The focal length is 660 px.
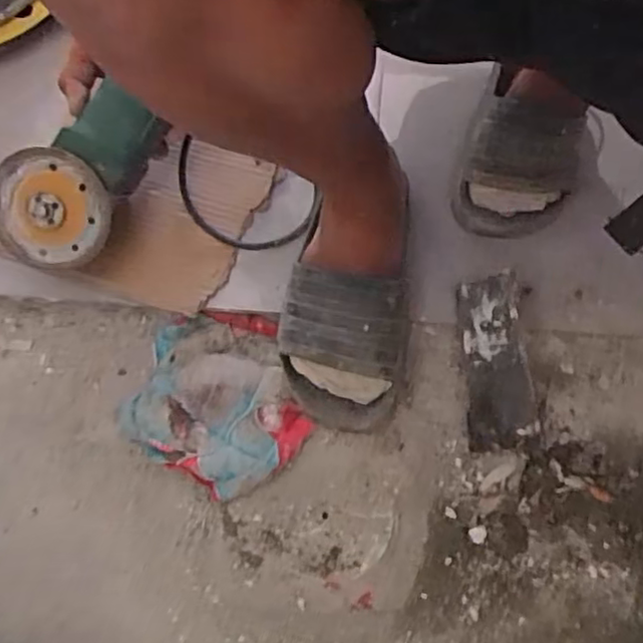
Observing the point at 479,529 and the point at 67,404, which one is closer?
the point at 479,529

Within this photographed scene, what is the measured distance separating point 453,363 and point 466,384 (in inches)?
0.83

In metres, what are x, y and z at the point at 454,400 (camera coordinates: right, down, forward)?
(0.113, 0.067, 0.550)

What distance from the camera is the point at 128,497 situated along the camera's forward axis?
1.834 feet

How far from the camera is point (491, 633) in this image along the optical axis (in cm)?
49.2

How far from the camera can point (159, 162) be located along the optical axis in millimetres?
602

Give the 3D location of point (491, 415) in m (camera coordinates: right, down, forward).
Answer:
(0.136, 0.076, 0.521)

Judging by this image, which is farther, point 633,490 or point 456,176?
point 456,176

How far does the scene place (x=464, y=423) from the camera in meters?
0.544

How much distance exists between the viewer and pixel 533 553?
1.660 feet

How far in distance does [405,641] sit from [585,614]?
5.51 inches

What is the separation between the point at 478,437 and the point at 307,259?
0.199 m

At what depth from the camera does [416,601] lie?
1.623ft

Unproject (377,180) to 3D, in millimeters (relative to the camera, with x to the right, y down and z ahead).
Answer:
(43, -108, 507)

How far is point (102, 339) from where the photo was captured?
610 mm

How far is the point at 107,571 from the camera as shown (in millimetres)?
534

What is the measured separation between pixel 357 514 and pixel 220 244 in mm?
261

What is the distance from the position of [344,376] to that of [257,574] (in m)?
0.163

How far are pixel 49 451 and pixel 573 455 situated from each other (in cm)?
43.3

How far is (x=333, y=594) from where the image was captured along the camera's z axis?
1.594 ft
